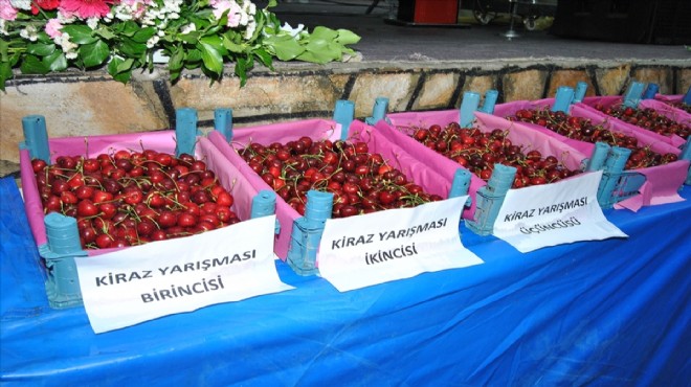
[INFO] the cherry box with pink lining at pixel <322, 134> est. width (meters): 0.3
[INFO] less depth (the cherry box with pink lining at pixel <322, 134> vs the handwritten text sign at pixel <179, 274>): handwritten text sign
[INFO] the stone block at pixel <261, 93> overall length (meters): 0.3
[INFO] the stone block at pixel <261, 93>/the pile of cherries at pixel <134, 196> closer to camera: pile of cherries
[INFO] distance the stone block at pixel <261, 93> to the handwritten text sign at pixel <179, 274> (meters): 0.6
